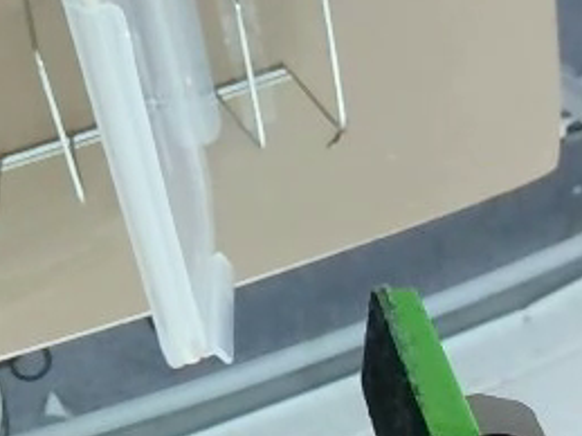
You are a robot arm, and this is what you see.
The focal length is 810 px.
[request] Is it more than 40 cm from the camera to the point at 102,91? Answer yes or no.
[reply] No.
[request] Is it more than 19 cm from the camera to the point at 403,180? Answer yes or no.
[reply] Yes.
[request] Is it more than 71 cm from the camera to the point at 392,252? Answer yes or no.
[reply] Yes.
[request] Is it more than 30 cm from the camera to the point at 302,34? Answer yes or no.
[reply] Yes.
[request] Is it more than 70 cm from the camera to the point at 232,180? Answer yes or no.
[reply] No.
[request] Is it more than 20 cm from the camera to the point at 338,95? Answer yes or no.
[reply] Yes.
